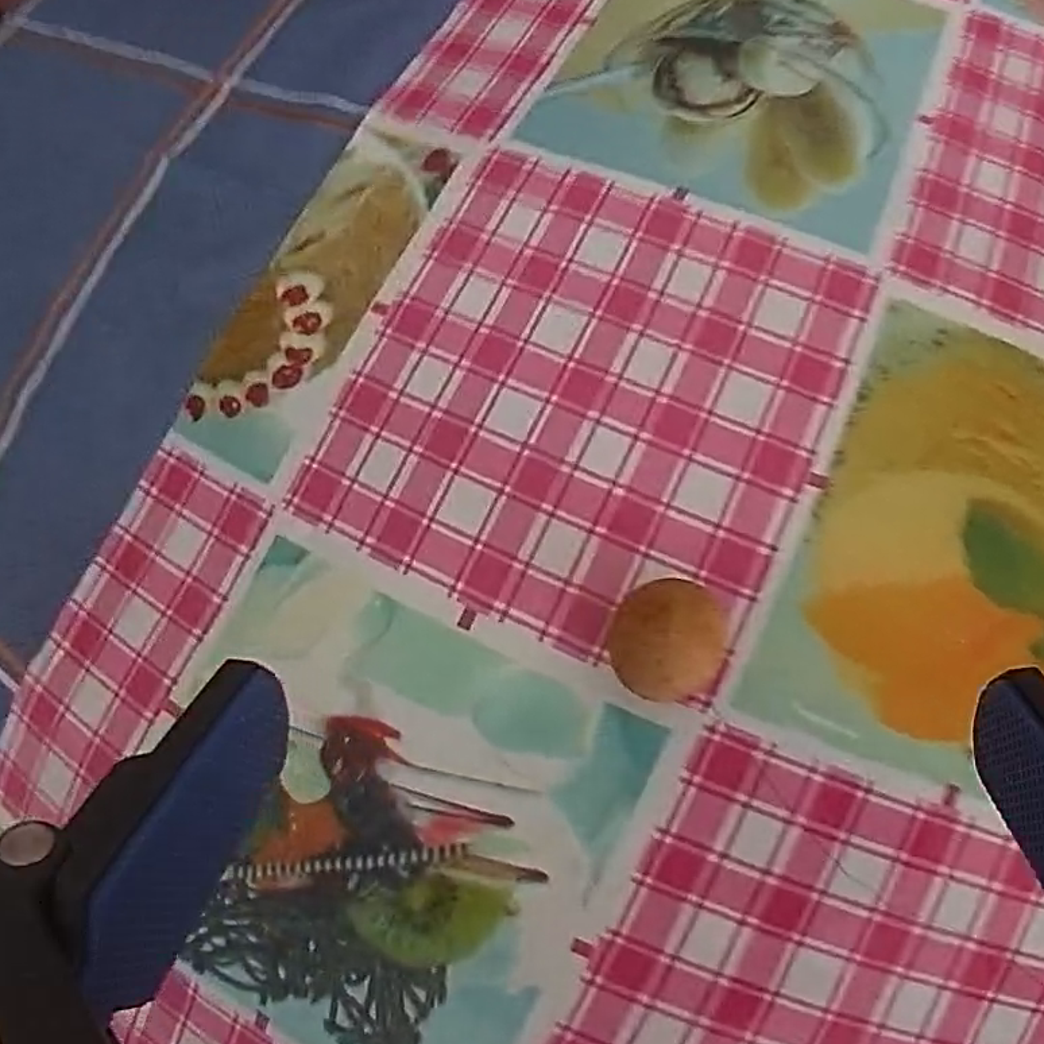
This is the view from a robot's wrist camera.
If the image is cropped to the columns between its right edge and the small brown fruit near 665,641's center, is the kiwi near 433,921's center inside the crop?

no

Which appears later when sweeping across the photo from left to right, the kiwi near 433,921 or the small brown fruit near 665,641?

the small brown fruit

